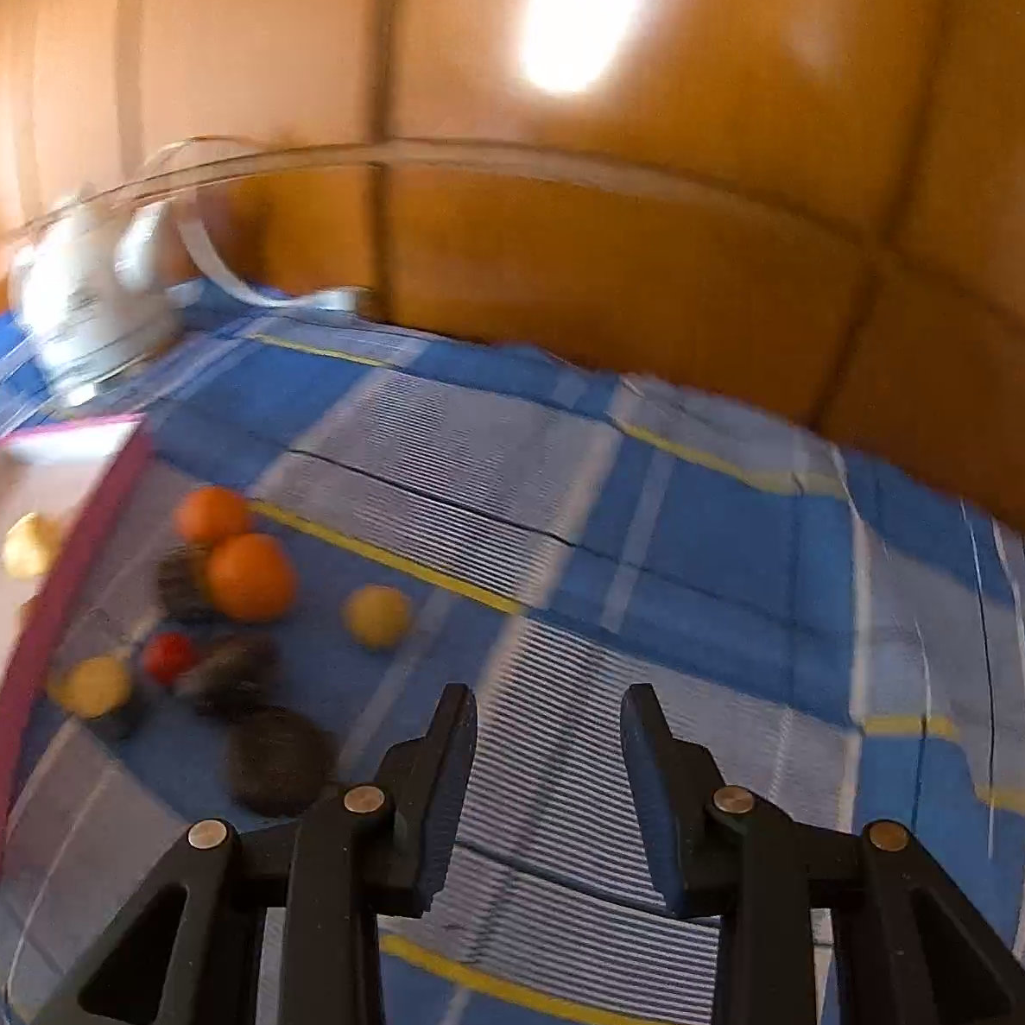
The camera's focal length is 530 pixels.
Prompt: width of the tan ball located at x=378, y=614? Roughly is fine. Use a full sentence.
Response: The real width of the tan ball located at x=378, y=614 is roughly 29 millimetres.

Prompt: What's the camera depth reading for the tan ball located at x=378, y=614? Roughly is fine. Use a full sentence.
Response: As far as I can tell, the tan ball located at x=378, y=614 is 219 millimetres from the camera.

